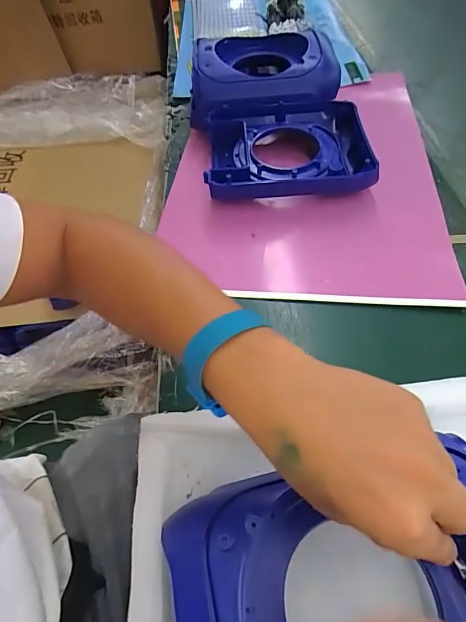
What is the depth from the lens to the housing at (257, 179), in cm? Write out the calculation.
Edge pixels: (203, 173), (371, 147)
True size across the line of sight ≈ 24.2 cm
Size in the image = √((371 - 203)² + (173 - 147)²) = 170 px
Focal length ≈ 400 px
Depth = focal length · true size / size in the image = 400 · 24.2 / 170 = 56.9 cm
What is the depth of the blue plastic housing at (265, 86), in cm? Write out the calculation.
Edge pixels: (192, 86), (341, 72)
True size across the line of sight ≈ 24.0 cm
Size in the image = √((341 - 192)² + (86 - 72)²) = 150 px
Depth = focal length · true size / size in the image = 400 · 24.0 / 150 = 64.0 cm
